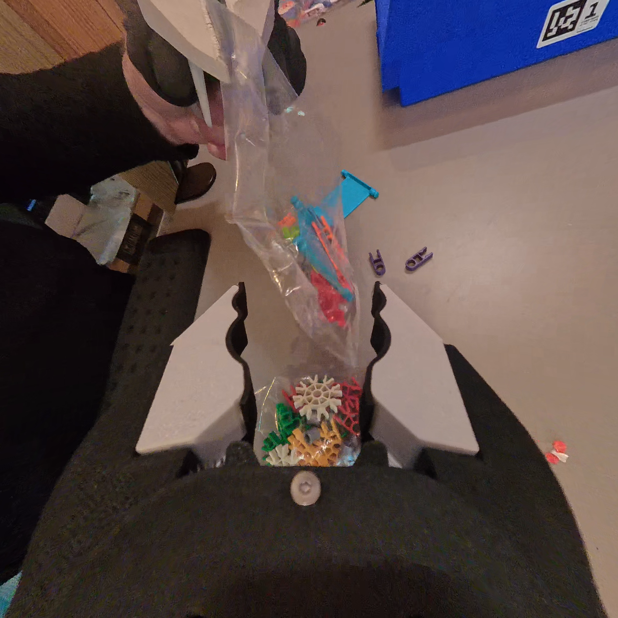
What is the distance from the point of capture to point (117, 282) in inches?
13.53

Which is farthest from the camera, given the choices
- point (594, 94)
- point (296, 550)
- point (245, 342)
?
point (594, 94)

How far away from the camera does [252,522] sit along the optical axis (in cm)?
4.5

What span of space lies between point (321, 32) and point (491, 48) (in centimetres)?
28.3

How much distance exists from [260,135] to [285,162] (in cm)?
1.5

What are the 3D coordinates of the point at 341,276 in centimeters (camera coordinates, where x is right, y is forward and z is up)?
(1.8, 14.9, 1.8)

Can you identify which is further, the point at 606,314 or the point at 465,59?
the point at 465,59

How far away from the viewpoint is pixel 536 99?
0.775 feet

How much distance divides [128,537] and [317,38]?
0.57 m

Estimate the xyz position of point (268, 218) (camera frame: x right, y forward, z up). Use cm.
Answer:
(-1.8, 11.4, 4.0)

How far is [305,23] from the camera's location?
2.198 ft

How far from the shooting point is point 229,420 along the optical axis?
6.7cm

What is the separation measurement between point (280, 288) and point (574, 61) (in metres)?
0.34

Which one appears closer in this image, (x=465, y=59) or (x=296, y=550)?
(x=296, y=550)

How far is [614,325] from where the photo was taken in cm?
16.8

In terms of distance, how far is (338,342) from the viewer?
0.17 m

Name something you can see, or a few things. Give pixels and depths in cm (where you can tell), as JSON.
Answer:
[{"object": "blue bin", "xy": [468, 50], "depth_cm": 23.5}, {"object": "clear plastic bag", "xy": [301, 254]}]

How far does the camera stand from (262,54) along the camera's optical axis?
101mm
